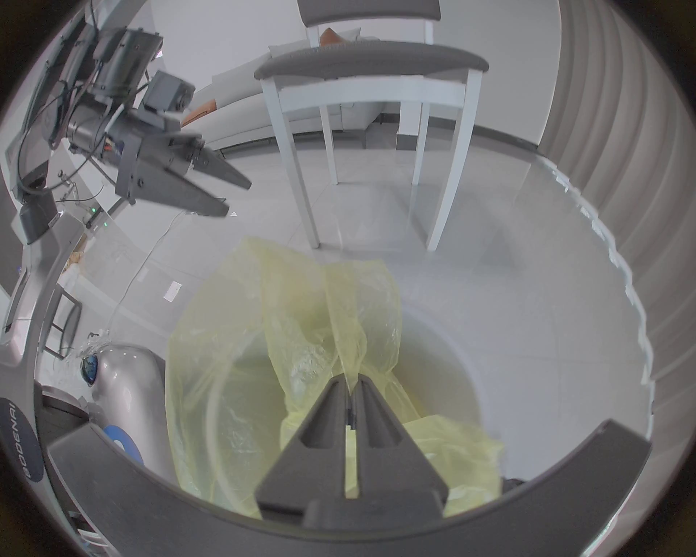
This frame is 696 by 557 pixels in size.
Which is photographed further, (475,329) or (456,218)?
(456,218)

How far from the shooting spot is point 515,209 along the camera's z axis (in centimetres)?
58.4

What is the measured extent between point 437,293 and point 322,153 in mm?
1049

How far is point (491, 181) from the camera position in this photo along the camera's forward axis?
71.0cm

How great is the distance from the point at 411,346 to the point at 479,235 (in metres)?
0.536

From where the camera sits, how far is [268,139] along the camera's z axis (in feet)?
4.392

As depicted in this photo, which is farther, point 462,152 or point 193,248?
point 193,248

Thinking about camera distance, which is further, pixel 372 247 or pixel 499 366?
pixel 372 247

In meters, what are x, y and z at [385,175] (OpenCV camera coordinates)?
(0.168, -0.460, 0.762)

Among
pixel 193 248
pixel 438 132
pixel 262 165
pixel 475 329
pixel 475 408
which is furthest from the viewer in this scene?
pixel 438 132

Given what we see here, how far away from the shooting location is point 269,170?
947 mm

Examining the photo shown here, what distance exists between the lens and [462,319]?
0.378 metres

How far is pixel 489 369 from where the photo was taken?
0.309m

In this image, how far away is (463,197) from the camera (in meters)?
0.634

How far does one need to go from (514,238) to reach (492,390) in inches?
19.80

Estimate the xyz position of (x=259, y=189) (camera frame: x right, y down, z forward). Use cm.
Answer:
(-43.3, -43.6, 81.5)

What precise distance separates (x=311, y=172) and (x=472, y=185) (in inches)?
29.89

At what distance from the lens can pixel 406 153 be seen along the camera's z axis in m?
0.903

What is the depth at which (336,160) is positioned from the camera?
2.972ft

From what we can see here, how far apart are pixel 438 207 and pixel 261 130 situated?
1267mm

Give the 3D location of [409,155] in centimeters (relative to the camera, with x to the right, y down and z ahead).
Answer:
(33.7, -67.8, 88.9)

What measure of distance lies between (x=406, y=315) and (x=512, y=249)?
0.581m

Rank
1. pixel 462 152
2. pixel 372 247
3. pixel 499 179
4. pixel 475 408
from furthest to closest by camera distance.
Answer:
pixel 499 179 > pixel 372 247 > pixel 462 152 > pixel 475 408
